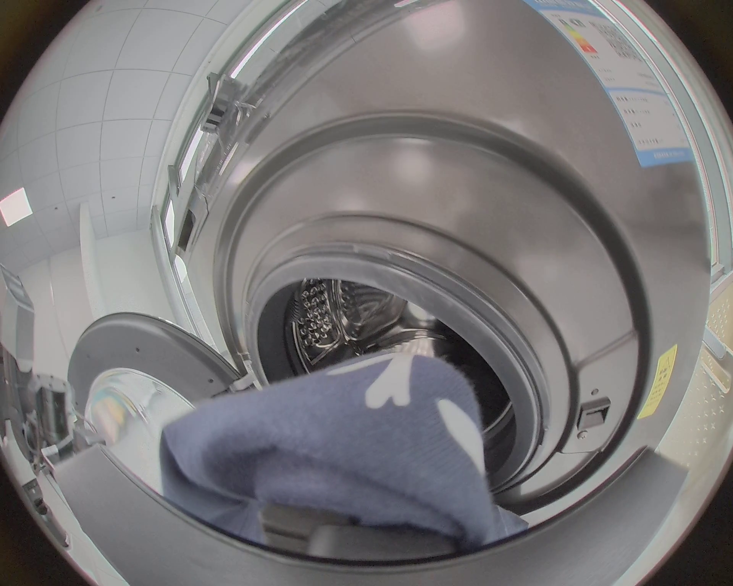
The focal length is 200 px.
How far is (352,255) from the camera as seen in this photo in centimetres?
12.4

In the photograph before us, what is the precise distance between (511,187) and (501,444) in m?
0.240

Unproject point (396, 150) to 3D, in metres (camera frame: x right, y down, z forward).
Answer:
(0.016, -0.075, 0.091)

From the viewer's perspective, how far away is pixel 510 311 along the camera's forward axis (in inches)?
3.59

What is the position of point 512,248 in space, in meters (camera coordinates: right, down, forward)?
(0.071, -0.021, 0.082)

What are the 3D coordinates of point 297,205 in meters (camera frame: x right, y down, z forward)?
(-0.052, -0.065, 0.137)

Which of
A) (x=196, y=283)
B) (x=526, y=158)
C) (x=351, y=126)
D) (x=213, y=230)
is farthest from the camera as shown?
(x=196, y=283)

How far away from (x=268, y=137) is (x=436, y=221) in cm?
14.2

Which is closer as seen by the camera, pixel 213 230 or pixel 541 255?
pixel 541 255

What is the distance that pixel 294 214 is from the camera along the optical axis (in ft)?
0.466

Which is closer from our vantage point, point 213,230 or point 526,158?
point 526,158

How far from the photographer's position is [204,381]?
224 mm

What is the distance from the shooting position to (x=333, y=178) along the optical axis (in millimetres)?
115

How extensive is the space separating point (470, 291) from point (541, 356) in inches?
2.31

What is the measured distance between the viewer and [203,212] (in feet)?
0.654

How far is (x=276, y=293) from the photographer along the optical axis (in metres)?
0.180

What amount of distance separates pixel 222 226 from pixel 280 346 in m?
0.171

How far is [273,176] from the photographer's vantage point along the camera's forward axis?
0.134 metres

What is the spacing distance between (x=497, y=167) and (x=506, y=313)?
0.241 ft

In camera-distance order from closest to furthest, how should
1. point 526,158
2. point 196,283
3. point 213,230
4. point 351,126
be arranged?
point 526,158, point 351,126, point 213,230, point 196,283

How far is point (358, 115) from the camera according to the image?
90 millimetres

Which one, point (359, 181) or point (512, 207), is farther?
point (359, 181)
